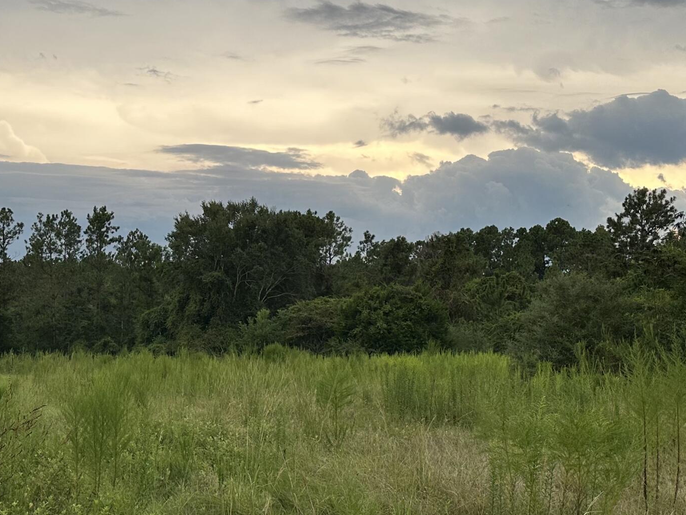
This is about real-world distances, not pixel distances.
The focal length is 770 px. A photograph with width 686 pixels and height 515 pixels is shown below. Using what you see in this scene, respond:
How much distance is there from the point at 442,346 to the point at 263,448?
27.5m

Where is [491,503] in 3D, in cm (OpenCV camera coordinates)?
(100, 170, 531)

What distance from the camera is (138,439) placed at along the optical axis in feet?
23.5

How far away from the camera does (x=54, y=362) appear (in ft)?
55.5

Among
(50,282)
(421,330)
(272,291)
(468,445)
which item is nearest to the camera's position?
(468,445)

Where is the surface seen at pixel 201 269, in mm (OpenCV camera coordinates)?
(-8070, 708, 42958)

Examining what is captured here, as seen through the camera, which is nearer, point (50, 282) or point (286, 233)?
point (286, 233)

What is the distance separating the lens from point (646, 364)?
6170 millimetres

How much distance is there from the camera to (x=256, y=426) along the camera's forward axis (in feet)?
27.5

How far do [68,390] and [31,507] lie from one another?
5.61m

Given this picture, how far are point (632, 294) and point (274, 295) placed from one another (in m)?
25.9

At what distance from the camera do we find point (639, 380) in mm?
5849

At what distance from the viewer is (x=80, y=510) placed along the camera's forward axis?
4.63 metres

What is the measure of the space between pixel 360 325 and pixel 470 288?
7.98 metres

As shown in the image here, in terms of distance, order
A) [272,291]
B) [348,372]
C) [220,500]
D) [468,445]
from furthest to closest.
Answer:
[272,291], [348,372], [468,445], [220,500]

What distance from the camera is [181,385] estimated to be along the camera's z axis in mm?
11719

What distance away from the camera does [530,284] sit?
1616 inches

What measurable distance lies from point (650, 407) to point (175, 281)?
134 feet

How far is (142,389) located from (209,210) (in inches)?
1354

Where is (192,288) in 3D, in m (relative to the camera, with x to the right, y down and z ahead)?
(-8.64, 1.79, 43.14)

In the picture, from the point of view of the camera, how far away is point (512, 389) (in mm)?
8629

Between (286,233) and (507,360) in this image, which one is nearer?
(507,360)

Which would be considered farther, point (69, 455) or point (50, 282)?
point (50, 282)
